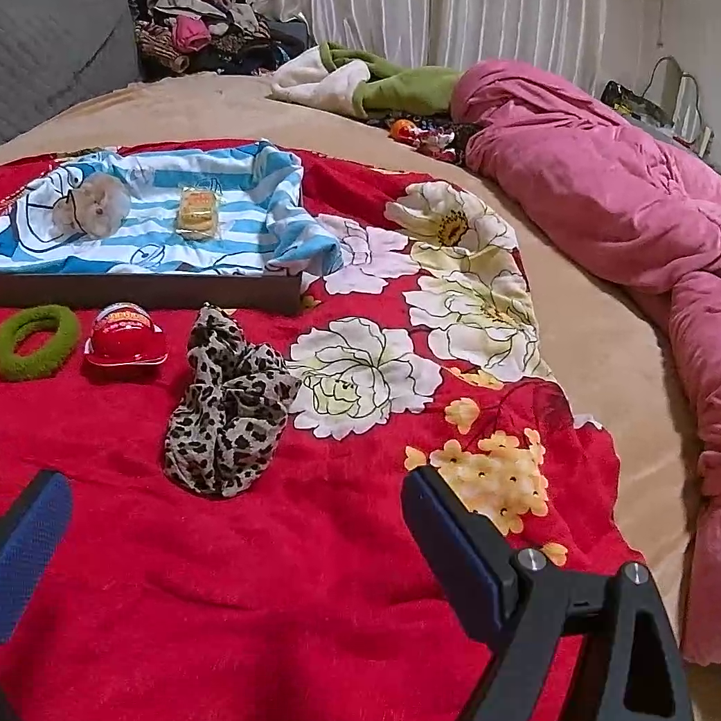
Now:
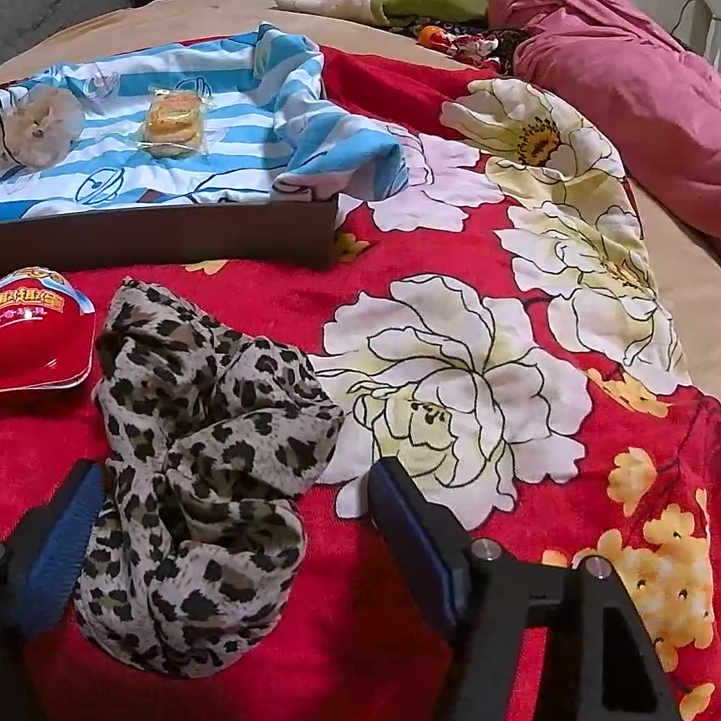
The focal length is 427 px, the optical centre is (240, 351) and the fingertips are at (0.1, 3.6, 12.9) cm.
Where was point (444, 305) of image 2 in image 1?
[359, 333]
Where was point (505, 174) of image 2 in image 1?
[424, 254]
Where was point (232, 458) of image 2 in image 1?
[256, 387]
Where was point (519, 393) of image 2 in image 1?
[398, 376]
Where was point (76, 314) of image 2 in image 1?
[153, 331]
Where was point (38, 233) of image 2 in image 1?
[118, 283]
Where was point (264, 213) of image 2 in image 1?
[259, 282]
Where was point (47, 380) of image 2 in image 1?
[144, 360]
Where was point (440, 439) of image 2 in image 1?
[350, 397]
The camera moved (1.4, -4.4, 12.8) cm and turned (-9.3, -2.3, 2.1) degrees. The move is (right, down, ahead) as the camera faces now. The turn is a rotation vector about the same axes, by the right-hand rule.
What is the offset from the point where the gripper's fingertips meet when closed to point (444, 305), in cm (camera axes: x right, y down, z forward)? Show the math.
Match in image 1: (359, 333)
Lens distortion: too large to triangulate
Depth ≈ 15.0 cm
Right of the camera ≈ 7.9 cm
Down from the camera ≈ -1.8 cm
Offset = (right, down, depth) - fingertips = (7.9, -1.8, 15.0) - (0.1, 3.6, 12.9) = (7.8, -5.4, 2.1) cm
Is that point where the fingertips would close? no
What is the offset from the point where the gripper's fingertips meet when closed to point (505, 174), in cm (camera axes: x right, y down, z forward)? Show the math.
Match in image 1: (424, 254)
Lens distortion: too large to triangulate
Depth ≈ 22.8 cm
Right of the camera ≈ 17.8 cm
Down from the camera ≈ -11.9 cm
Offset = (right, down, depth) - fingertips = (17.8, -11.9, 22.8) - (0.1, 3.6, 12.9) = (17.7, -15.5, 9.9) cm
Is that point where the fingertips would close? no
